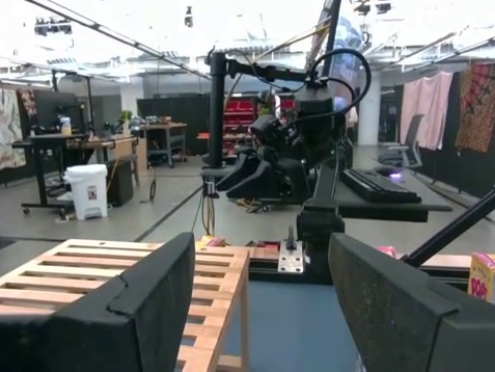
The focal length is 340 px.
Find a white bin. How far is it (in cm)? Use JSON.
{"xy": [85, 178], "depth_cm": 368.7}
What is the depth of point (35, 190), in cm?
509.4
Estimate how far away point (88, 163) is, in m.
4.609
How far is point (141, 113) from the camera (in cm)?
553.5
